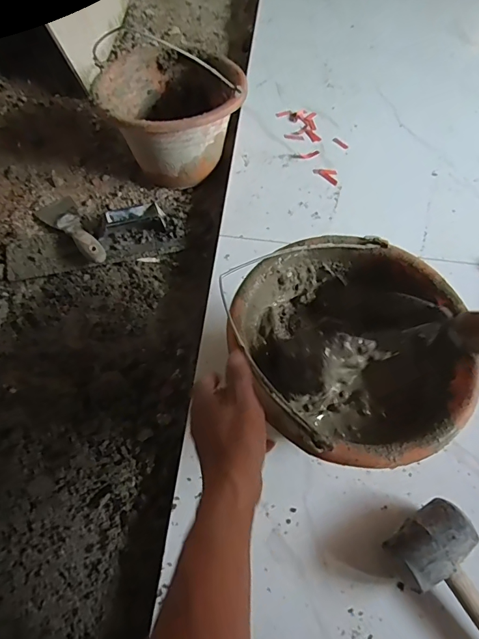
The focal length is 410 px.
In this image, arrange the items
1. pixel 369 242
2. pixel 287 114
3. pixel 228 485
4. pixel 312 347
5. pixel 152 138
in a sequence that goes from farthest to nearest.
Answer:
1. pixel 287 114
2. pixel 152 138
3. pixel 369 242
4. pixel 312 347
5. pixel 228 485

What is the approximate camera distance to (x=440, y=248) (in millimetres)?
696

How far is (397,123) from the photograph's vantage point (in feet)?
2.83

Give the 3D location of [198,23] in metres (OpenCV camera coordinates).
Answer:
(-0.114, -0.817, 1.142)

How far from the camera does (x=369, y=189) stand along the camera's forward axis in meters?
0.75

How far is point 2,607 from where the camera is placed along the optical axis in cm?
46.1

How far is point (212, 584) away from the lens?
0.24 meters

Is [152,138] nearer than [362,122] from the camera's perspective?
Yes

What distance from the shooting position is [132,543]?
19.58 inches

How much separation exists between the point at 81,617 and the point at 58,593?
3.7cm

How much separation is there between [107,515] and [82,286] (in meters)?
0.36

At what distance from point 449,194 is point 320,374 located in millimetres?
551

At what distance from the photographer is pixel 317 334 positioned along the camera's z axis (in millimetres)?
426

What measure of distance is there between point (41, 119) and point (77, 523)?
2.731ft

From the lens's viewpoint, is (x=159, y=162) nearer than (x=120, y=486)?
No

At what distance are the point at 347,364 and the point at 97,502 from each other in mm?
351

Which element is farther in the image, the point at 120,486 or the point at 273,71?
the point at 273,71

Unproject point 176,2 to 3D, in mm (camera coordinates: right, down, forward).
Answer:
(-182, -907, 1187)

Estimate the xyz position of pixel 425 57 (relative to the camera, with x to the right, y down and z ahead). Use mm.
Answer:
(457, -644, 1018)

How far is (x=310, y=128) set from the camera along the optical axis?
838mm

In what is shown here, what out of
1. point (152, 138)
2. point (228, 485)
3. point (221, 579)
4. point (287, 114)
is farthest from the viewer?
point (287, 114)

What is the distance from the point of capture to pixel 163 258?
723mm

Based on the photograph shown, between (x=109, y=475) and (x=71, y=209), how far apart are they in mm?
504
